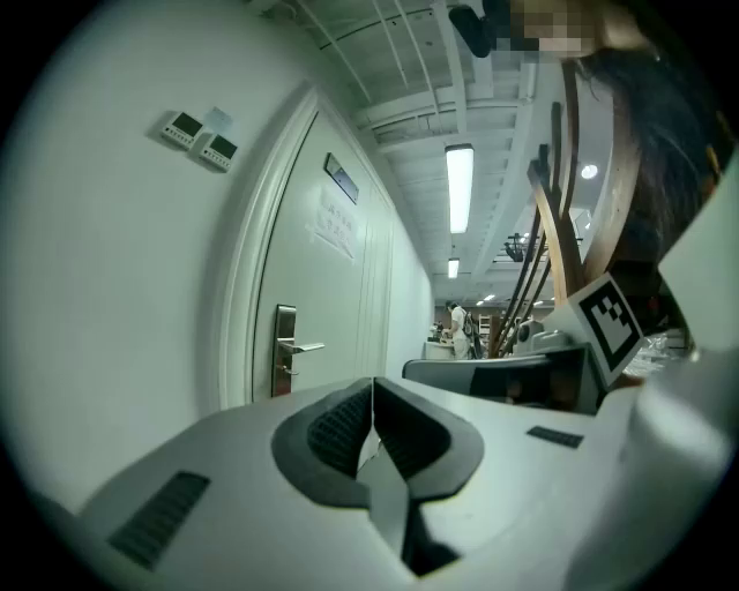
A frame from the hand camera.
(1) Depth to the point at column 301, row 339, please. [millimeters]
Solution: 558 millimeters
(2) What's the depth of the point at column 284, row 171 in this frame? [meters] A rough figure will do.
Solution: 0.45 meters
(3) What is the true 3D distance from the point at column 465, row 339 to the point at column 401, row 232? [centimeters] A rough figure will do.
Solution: 190 centimeters
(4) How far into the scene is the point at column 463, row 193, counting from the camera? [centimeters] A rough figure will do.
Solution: 124 centimeters
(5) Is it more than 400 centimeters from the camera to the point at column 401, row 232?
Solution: no
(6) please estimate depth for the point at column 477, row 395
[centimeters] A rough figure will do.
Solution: 9 centimeters
